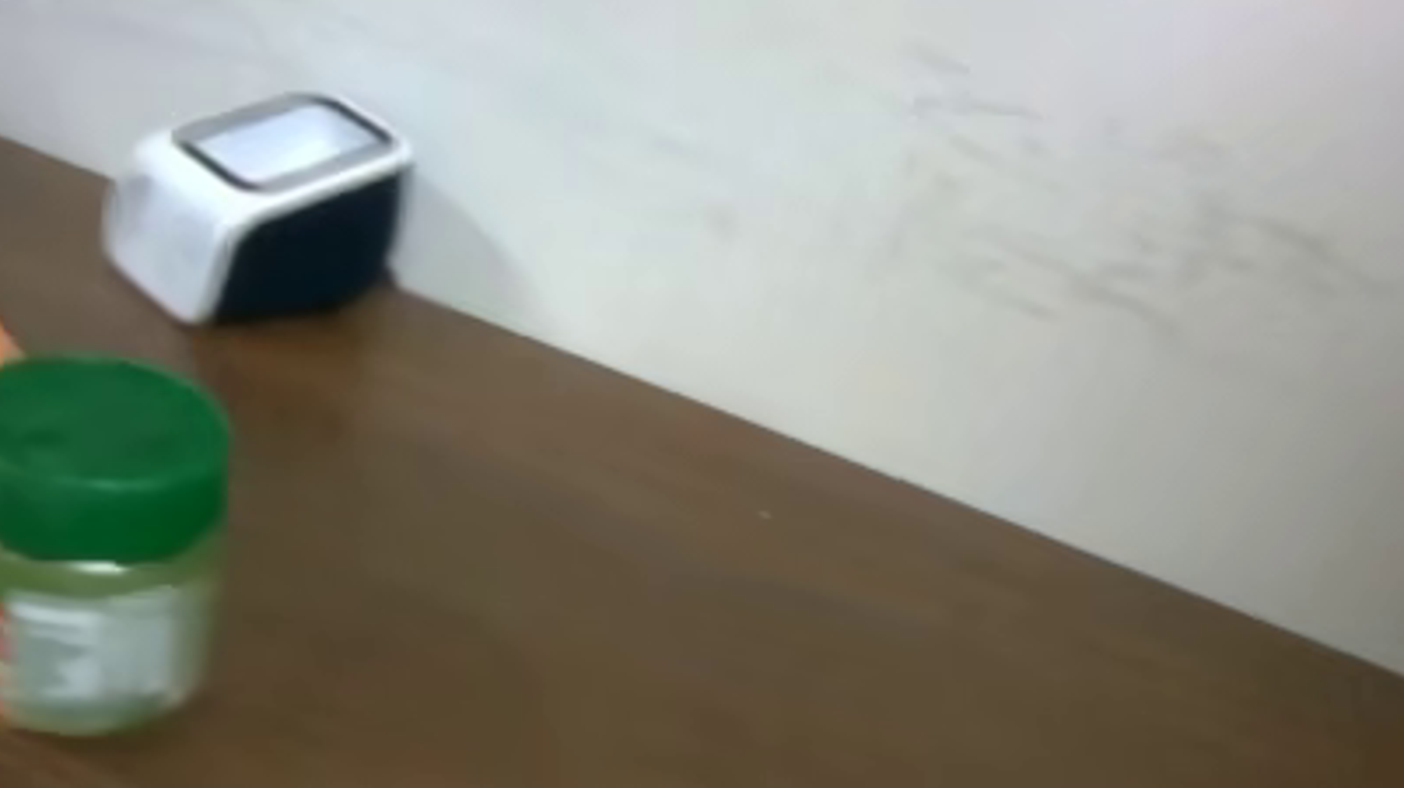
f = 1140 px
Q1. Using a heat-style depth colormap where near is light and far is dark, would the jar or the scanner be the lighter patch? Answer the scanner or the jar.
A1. the jar

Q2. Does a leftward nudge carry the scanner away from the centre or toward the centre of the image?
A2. away from the centre

